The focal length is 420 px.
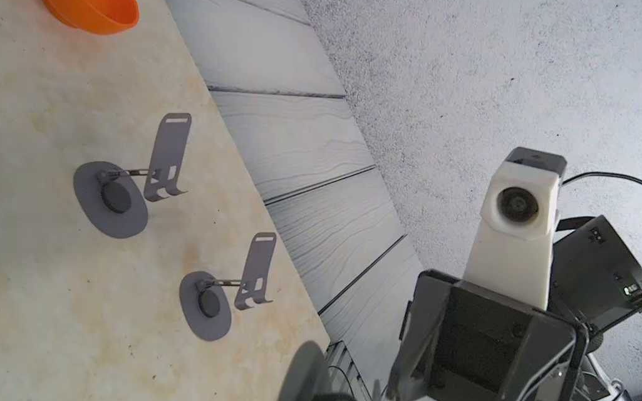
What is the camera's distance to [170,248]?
1.707 feet

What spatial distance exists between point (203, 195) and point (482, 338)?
0.489 meters

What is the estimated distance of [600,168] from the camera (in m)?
0.633

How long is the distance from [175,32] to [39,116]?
372 mm

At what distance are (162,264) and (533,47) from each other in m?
0.605

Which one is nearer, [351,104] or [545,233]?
[545,233]

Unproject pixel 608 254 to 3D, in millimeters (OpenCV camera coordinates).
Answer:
(187, 33, 259)

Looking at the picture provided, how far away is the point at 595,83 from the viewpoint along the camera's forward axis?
2.021 feet

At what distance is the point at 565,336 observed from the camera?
19.7 centimetres

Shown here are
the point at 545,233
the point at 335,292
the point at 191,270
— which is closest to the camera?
the point at 545,233

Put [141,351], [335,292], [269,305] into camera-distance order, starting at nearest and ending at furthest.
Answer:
[141,351]
[269,305]
[335,292]

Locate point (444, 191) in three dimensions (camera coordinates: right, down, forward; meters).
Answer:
(0.218, -0.013, 0.719)

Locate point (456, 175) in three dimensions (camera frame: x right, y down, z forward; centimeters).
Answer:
(23.5, -3.8, 70.7)

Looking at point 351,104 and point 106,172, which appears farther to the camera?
point 351,104

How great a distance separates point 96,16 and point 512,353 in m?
0.513

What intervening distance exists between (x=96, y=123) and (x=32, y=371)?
10.35 inches

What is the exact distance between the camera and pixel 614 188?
62.8cm

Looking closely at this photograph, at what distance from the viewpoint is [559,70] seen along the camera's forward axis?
0.629m

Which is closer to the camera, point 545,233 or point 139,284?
point 545,233

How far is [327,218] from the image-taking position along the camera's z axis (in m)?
0.795

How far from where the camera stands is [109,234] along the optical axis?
1.474ft

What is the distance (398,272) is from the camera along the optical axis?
0.768m

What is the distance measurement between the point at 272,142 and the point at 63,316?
18.90 inches
